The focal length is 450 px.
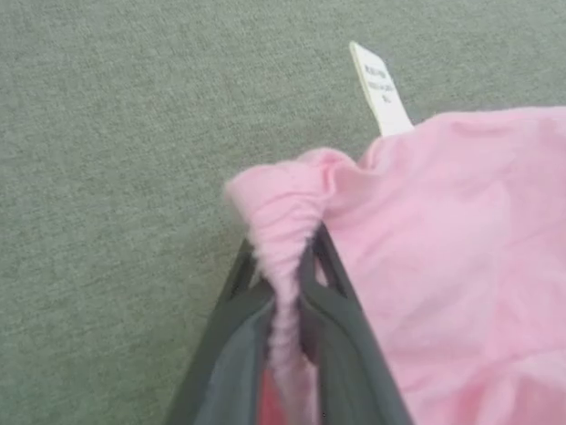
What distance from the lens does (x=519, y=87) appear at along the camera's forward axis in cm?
20.5

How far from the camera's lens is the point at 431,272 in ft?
0.465

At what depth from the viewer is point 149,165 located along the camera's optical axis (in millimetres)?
144

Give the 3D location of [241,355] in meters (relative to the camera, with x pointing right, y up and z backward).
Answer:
(-0.007, -0.023, -0.071)

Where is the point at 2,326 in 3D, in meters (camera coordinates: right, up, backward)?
(-0.074, -0.030, -0.114)

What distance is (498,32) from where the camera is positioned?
22.2cm

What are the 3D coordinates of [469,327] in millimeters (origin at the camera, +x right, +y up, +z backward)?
(58, -36, -140)

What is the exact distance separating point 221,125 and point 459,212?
0.090 meters

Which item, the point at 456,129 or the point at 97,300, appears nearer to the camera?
the point at 97,300

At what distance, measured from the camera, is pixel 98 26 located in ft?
0.545

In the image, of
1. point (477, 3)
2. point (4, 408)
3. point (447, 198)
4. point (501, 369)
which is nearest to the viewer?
point (4, 408)

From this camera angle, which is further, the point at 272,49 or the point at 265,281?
the point at 272,49

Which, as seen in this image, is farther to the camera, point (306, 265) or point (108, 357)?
point (108, 357)

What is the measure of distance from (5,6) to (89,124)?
66 mm

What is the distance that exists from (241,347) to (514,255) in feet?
0.413

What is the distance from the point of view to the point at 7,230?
125mm

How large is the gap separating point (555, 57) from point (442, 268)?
153 mm

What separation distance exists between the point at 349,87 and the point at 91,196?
10.8 centimetres

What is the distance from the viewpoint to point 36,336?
116 mm

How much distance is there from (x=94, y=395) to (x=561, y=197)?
7.07 inches

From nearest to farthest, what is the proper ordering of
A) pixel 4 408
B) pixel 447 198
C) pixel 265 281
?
pixel 265 281, pixel 4 408, pixel 447 198

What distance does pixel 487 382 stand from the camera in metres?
0.134

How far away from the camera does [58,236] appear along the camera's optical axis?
12.8cm
